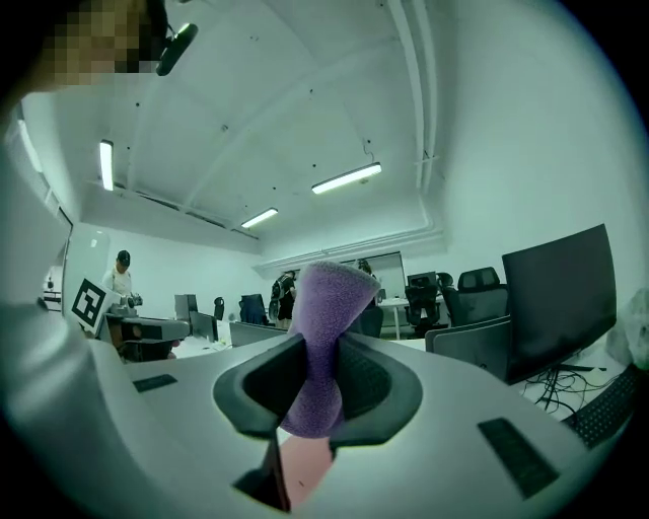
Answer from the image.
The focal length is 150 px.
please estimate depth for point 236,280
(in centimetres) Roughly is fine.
416 centimetres.
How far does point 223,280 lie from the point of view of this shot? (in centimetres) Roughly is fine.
380 centimetres.
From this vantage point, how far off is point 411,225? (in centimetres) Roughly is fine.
276 centimetres.
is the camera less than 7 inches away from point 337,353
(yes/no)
Yes.
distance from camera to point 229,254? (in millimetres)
4178 millimetres.
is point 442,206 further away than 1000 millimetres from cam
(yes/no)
Yes.
